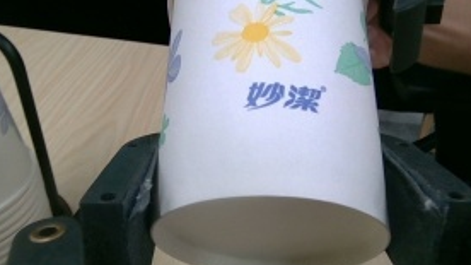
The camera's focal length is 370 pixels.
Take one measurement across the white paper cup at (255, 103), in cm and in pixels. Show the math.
Physical size ≈ 4.3 cm
Endpoints: (166, 103), (374, 103)
Size in the image = 374 - 166 = 208 px
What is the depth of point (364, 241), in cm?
7.4
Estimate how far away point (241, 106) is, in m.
0.064
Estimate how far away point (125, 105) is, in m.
0.377
